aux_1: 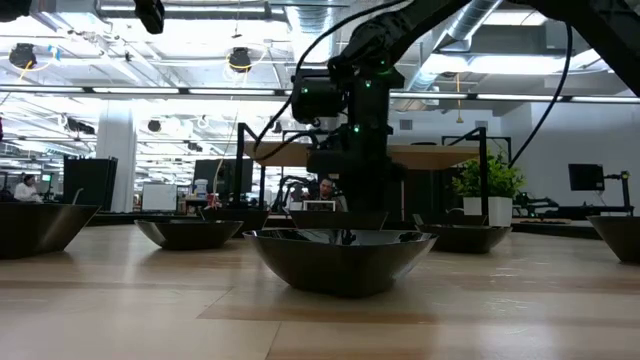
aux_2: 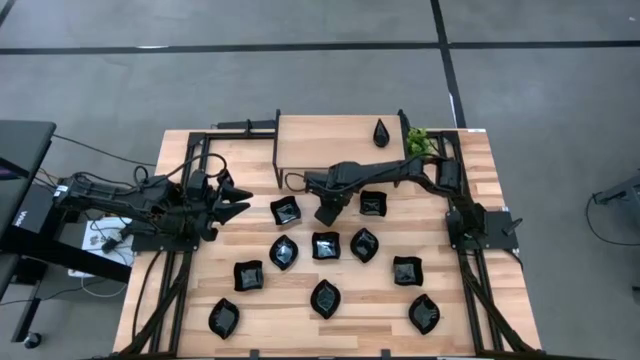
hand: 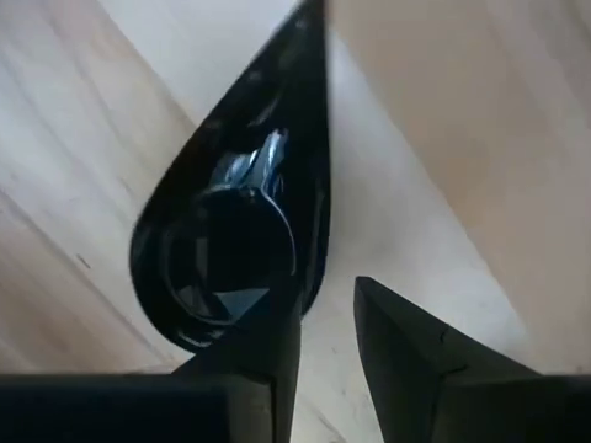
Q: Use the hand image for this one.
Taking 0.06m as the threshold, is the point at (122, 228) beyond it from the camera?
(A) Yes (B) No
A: (A) Yes
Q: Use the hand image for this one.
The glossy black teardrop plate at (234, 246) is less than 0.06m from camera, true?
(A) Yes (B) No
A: (B) No
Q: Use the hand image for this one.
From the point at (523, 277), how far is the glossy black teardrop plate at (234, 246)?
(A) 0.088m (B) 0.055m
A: (A) 0.088m
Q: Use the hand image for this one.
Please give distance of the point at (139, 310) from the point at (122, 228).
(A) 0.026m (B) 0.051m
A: (A) 0.026m
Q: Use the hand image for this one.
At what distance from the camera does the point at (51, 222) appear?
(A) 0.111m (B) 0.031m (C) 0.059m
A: (A) 0.111m
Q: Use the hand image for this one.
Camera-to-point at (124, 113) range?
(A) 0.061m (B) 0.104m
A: (B) 0.104m
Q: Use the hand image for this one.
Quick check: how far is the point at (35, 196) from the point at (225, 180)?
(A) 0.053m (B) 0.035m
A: (A) 0.053m
